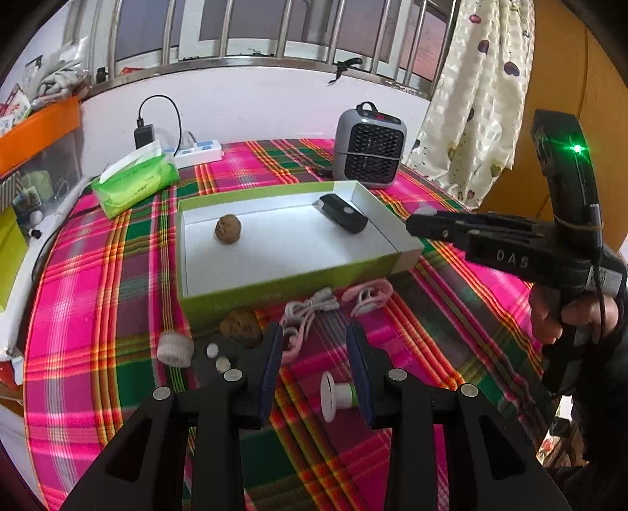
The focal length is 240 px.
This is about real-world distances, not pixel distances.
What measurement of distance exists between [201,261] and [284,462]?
0.195 metres

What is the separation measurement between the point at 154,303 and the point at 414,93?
87.6 cm

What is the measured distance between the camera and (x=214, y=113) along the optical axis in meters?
0.456

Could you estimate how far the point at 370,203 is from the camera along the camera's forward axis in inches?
12.22

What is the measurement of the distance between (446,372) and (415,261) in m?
0.126

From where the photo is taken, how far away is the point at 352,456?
126mm

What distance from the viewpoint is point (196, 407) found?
0.064m

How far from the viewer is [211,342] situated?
0.150 metres

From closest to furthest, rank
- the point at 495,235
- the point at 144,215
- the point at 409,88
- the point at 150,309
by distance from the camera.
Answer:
the point at 495,235 → the point at 150,309 → the point at 144,215 → the point at 409,88

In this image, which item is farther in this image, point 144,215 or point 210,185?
point 210,185

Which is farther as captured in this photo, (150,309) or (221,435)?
(150,309)

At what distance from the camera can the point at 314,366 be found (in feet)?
0.566

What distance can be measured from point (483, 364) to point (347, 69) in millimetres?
694

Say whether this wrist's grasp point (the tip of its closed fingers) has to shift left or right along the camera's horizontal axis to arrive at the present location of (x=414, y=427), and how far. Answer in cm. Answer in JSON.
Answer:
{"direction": "right", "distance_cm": 2.8}

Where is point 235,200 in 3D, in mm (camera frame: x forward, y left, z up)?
(271, 93, 80)

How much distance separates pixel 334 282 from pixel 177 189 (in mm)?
291

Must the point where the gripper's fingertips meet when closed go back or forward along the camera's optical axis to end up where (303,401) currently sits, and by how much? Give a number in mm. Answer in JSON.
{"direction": "forward", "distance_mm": 22}

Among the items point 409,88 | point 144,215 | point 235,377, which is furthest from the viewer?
point 409,88

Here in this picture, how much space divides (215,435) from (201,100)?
614mm

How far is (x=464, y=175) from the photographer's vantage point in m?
0.723

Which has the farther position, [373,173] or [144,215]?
[373,173]

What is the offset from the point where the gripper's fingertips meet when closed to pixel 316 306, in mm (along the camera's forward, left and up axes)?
(67, -2, 2)

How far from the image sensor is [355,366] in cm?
9.4

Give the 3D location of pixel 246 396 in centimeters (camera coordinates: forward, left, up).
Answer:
(6.9, 2.2, -4.2)

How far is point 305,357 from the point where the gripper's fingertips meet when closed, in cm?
5.8

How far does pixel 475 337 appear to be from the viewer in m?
0.207

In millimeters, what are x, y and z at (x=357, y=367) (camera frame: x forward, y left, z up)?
(90, -17, -40)
